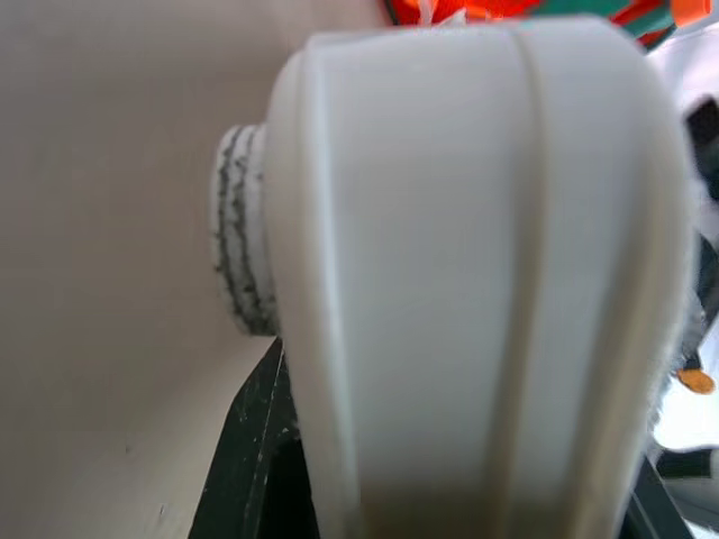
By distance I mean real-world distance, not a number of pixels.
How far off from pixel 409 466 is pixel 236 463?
0.023 m

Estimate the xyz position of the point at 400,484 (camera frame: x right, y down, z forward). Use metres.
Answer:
(0.005, 0.026, 0.054)

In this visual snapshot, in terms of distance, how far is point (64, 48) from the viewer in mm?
106

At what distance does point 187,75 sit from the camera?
0.140 meters

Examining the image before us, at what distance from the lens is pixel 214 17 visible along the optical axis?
0.510 feet

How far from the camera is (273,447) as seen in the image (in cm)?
6.0

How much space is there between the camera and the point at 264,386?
68mm

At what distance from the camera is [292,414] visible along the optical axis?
64 mm

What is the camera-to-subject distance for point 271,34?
187 millimetres

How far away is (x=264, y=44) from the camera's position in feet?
0.594

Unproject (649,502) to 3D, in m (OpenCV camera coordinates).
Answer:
(0.038, 0.030, 0.057)

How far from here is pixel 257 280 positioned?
55 millimetres

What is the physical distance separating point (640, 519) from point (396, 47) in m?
0.066

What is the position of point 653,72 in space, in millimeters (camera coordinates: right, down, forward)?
(32, -22, 48)

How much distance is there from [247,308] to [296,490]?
2.6cm

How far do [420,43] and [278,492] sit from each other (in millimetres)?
58
